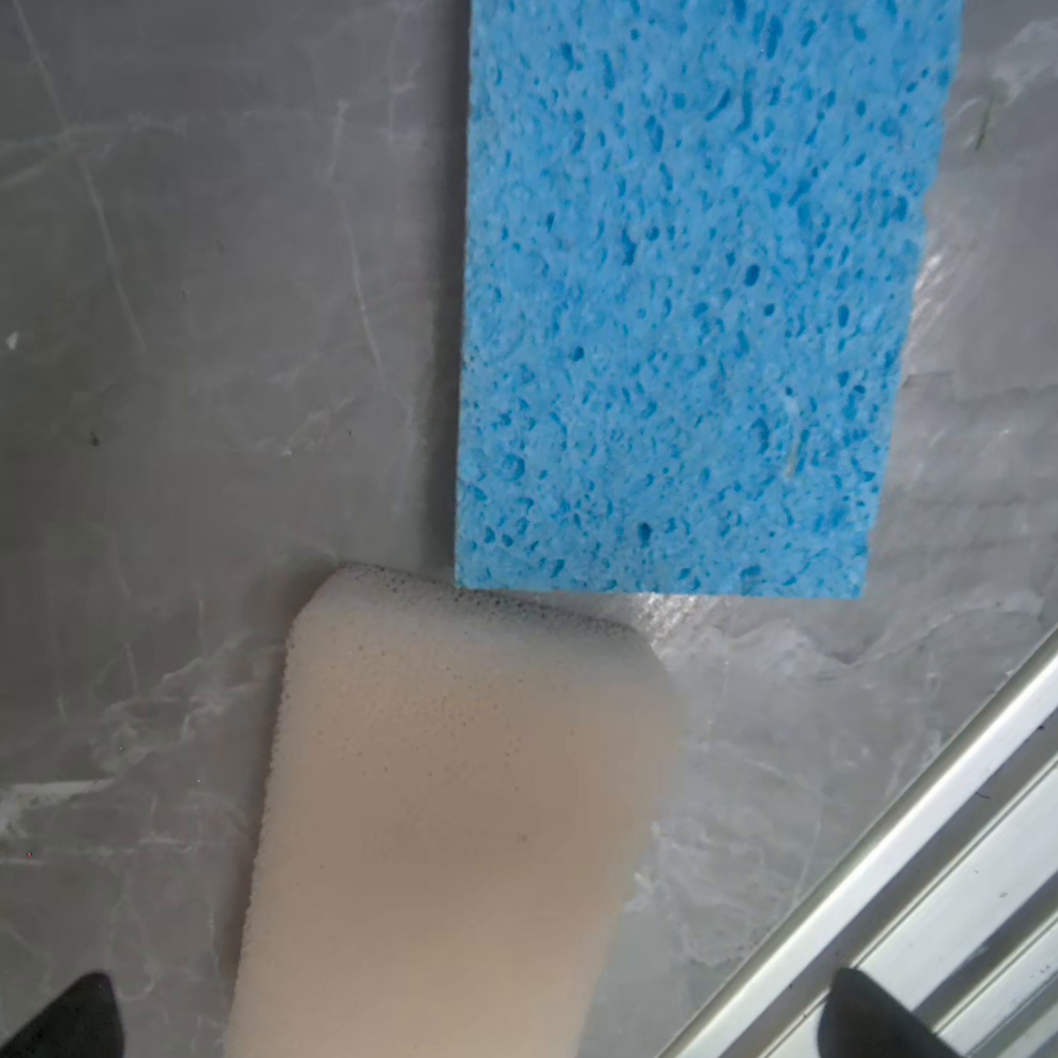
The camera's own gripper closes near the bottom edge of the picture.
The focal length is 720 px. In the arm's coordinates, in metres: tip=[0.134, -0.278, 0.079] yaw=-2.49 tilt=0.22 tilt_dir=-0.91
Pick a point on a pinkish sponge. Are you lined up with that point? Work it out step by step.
Pinkish sponge: at (437, 875)
Going straight down, the gripper lands at: (475, 844)
Error right in the picture ~ -0.006 m
Error up in the picture ~ -0.007 m
Picture right, in the arm's axes = (cos(yaw), sin(yaw)) = (cos(-2.49), sin(-2.49)) = (-0.795, -0.606)
Picture up, in the arm's axes = (-sin(yaw), cos(yaw)) = (0.606, -0.795)
Move = error right * picture right + error up * picture up = -0.006 * (-0.795, -0.606) + (-0.007) * (0.606, -0.795) = (0.001, 0.009) m
Goal = tip + move = (0.134, -0.278) + (0.001, 0.009) = (0.135, -0.269) m
Length of the move = sqrt(0.001**2 + 0.009**2) = 0.009 m
Lined up (within 0.02 m)? 0.009 < 0.02, so yes
